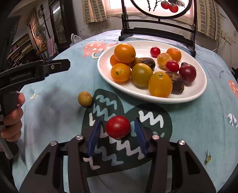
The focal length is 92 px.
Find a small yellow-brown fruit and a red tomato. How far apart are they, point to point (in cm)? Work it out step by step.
Small yellow-brown fruit: pixel (85, 99), depth: about 14.2 cm
Red tomato: pixel (118, 127), depth: about 10.3 cm
Difference across the image: about 6.3 cm
Depth difference = 14.2 - 10.3 = 3.9 cm
Total distance = sqrt(difference across the image^2 + depth difference^2) = sqrt(6.3^2 + 3.9^2) = 7.4 cm
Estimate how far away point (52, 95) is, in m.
0.185
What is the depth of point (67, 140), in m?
0.116
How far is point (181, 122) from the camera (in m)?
0.112
